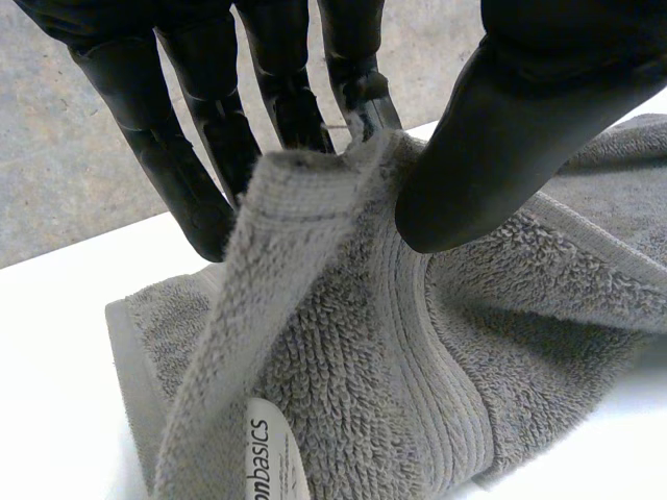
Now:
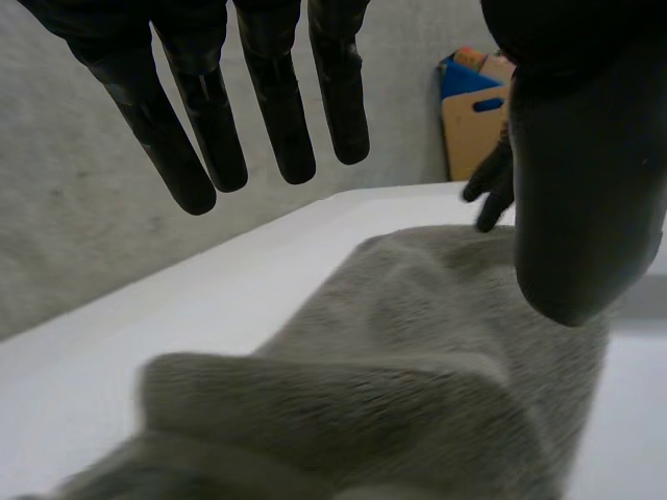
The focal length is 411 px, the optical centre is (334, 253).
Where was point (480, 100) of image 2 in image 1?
out of view
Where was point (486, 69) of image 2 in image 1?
out of view
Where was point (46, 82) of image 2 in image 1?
out of view
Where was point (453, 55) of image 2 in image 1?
out of view
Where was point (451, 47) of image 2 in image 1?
out of view
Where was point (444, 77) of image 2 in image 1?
out of view
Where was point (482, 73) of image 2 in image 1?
out of view
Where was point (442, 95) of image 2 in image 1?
out of view
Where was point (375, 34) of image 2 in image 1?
out of view
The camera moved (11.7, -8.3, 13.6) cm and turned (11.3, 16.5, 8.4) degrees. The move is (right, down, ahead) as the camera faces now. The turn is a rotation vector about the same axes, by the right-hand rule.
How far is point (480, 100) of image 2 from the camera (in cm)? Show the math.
Match in image 1: out of view, so can't triangulate
Depth: about 121.1 cm
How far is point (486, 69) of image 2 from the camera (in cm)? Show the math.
Match in image 1: out of view, so can't triangulate
Depth: about 125.6 cm
